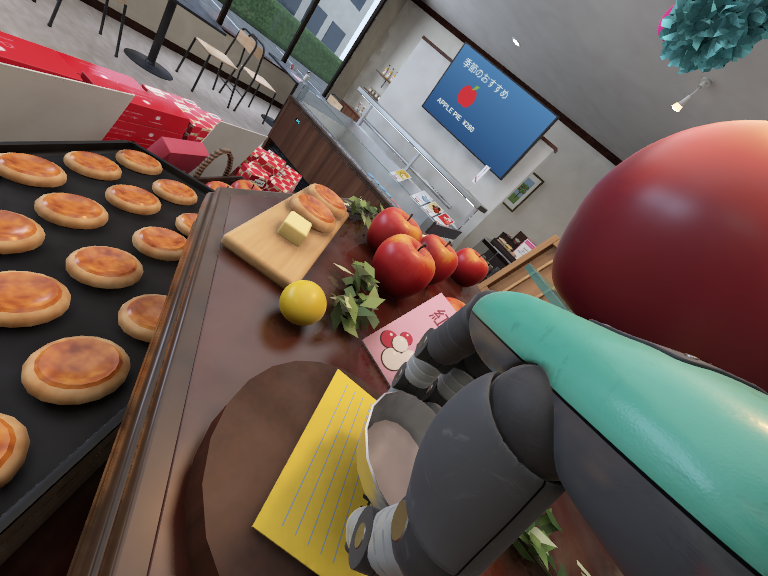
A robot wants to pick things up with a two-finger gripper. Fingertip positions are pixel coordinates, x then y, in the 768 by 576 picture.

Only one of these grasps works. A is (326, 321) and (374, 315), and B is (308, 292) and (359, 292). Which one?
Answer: A

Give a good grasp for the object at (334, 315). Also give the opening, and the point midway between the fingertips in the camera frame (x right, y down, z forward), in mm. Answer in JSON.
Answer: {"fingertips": [[330, 300], [370, 342]], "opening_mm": 64, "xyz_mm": [-37, 37, 363]}

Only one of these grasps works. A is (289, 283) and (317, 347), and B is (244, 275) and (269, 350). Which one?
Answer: A

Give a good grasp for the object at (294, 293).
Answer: [[267, 291], [322, 334]]

